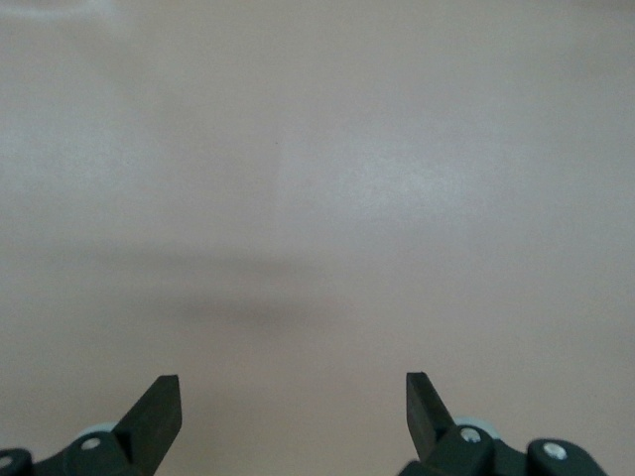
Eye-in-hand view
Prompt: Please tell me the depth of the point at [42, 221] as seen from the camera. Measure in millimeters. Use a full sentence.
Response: The camera is separated from the point at [42, 221] by 617 mm.

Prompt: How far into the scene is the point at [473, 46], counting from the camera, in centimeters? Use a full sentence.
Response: The z-distance from the camera to the point at [473, 46] is 58.9 cm.

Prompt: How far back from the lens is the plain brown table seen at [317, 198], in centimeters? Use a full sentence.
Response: The plain brown table seen at [317, 198] is at a depth of 61.7 cm.

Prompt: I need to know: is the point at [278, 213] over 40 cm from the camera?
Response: yes

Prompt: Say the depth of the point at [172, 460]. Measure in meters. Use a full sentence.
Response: The depth of the point at [172, 460] is 0.658 m.

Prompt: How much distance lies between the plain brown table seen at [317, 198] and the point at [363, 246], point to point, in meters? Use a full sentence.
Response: The plain brown table seen at [317, 198] and the point at [363, 246] sit about 0.106 m from each other.

